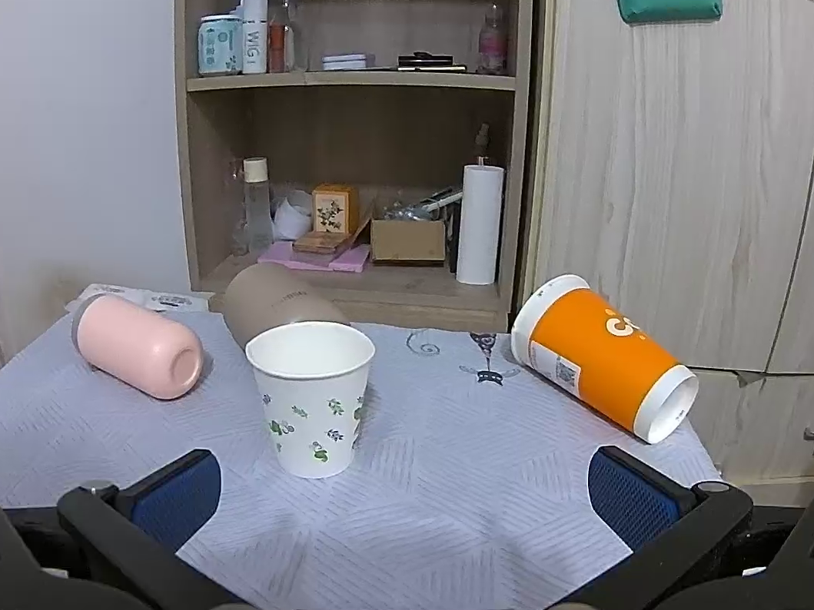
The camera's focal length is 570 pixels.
In image terms, the vertical direction the pink cup at pixel column 150, row 351 must move to reach the wardrobe at pixel column 709, row 164 is up.
To bring the orange cup at pixel column 569, row 334 to the horizontal middle of the image, push it to the left.
For the orange cup at pixel column 569, row 334 to get to the wardrobe at pixel column 709, row 164, it must be dragged across the image to the right.
Along the image's vertical axis, the wardrobe at pixel column 709, row 164 is displaced from the orange cup at pixel column 569, row 334 in this direction: up.
If the robot picked up the wardrobe at pixel column 709, row 164, it would carry it to the pink cup at pixel column 150, row 351 by moving it to the left in the frame.
Pushing the wardrobe at pixel column 709, row 164 to the pink cup at pixel column 150, row 351 moves it, in depth from the camera, closer
